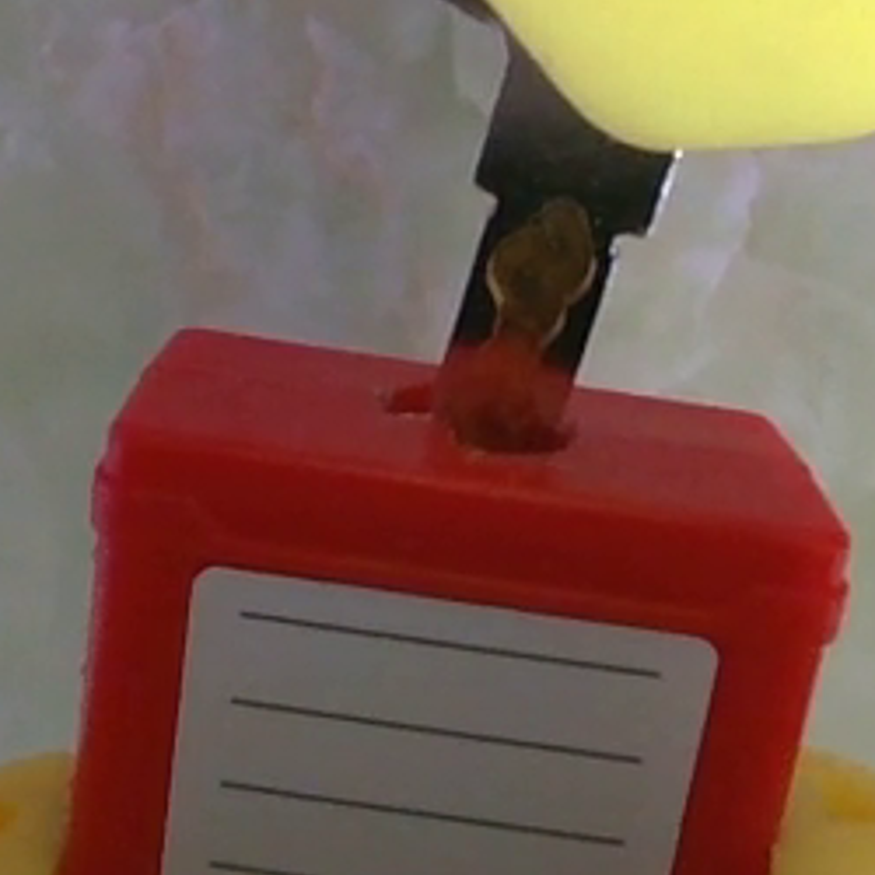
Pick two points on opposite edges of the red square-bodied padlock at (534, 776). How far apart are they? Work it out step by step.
Physical span ≈ 3.6 cm
Endpoints: (84, 729), (783, 803)
Apparent span = √((783 − 84)² + (803 − 729)²) = 703 px
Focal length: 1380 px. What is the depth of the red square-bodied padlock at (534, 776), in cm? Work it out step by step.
Distance = focal length × physical span ÷ apparent span = 1380 × 3.6 ÷ 703 = 7.1 cm
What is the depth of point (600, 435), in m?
0.077
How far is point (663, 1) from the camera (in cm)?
5.5
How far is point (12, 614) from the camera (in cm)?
25.7
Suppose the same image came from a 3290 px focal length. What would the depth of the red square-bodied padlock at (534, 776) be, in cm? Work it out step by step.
Distance = focal length × physical span ÷ apparent span = 3290 × 3.6 ÷ 703 = 16.8 cm
